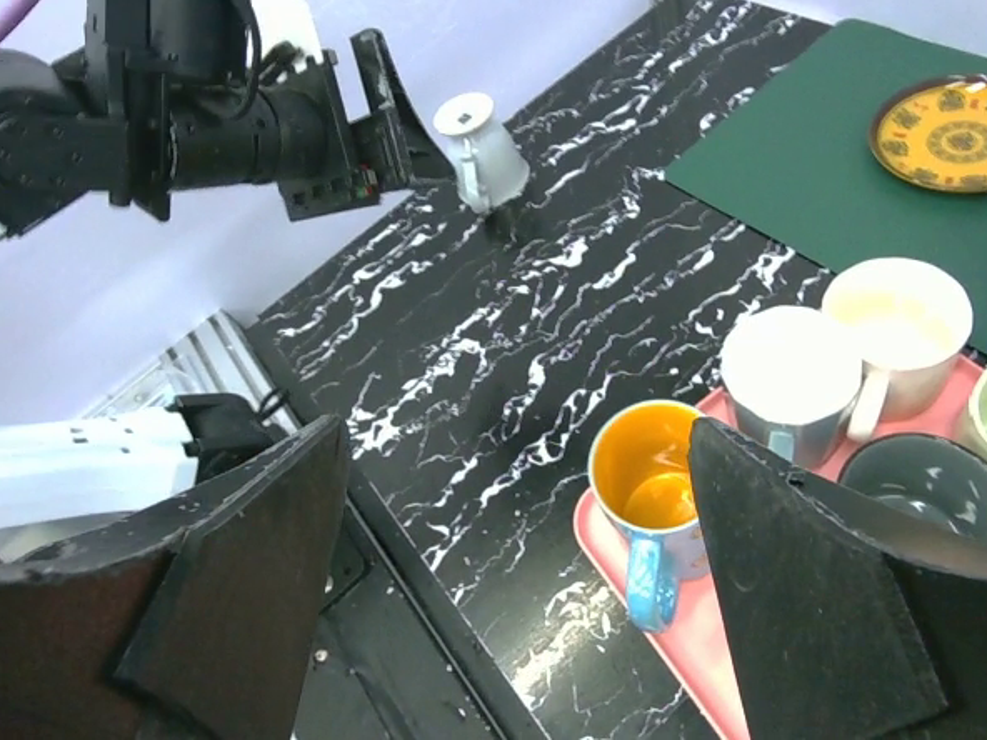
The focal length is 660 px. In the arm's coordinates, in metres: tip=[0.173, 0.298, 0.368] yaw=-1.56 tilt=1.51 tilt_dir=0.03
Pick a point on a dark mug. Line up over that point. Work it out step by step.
Dark mug: at (927, 477)
Spot straight below the gripper: (692, 683)
Offset right in the image ≈ 0.162 m
Offset up in the image ≈ 0.095 m
Image right, in the arm's axes = (cos(yaw), sin(yaw)) = (cos(-1.56), sin(-1.56)) = (0.011, -1.000)
Image up, in the arm's axes = (-sin(yaw), cos(yaw)) = (1.000, 0.011)
Move = offset right × image right + offset up × image up = 0.162 × (0.011, -1.000) + 0.095 × (1.000, 0.011) = (0.097, -0.161) m
Goal = tip + move = (0.173, 0.298) + (0.097, -0.161) = (0.270, 0.137) m
Distance to move = √(0.097² + (-0.161)²) = 0.188 m
Already lined up (within 0.02 m)? 0.188 ≥ 0.02, so no
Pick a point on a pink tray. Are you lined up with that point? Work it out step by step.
Pink tray: at (694, 649)
Spot straight below the gripper: (692, 683)
Offset right in the image ≈ 0.004 m
Offset up in the image ≈ 0.021 m
Image right, in the arm's axes = (cos(yaw), sin(yaw)) = (cos(-1.56), sin(-1.56)) = (0.011, -1.000)
Image up, in the arm's axes = (-sin(yaw), cos(yaw)) = (1.000, 0.011)
Move = offset right × image right + offset up × image up = 0.004 × (0.011, -1.000) + 0.021 × (1.000, 0.011) = (0.021, -0.004) m
Goal = tip + move = (0.173, 0.298) + (0.021, -0.004) = (0.194, 0.294) m
Distance to move = √(0.021² + (-0.004)²) = 0.021 m
Lined up (within 0.02 m)? 0.021 ≥ 0.02, so no
